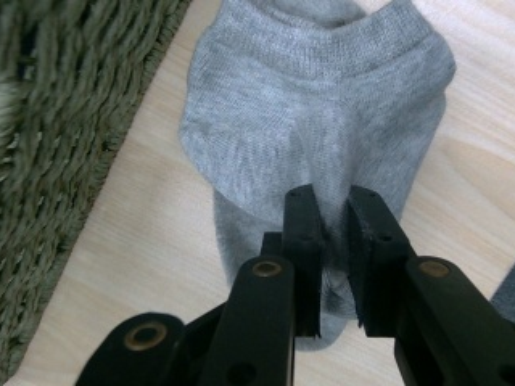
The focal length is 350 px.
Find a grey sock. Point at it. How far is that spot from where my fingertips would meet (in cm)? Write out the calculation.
Where the fingertips would meet: pixel (326, 213), depth ≈ 11.2 cm
Grey sock: pixel (321, 121), depth ≈ 9.7 cm
Ahead = object depth − fingertip depth = 9.7 − 11.2 = -1.5 cm
Right of the fingertips ≈ -0.3 cm
Down from the fingertips ≈ -2.6 cm
Straight-line distance = √(ahead² + right² + down²) = √((-1.5)² + (-0.3)² + (-2.6)²) = 3.0 cm
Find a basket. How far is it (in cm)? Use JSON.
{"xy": [31, 161], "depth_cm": 11.2}
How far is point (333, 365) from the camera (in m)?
0.176
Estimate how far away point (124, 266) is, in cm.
17.5
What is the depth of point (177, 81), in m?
0.158
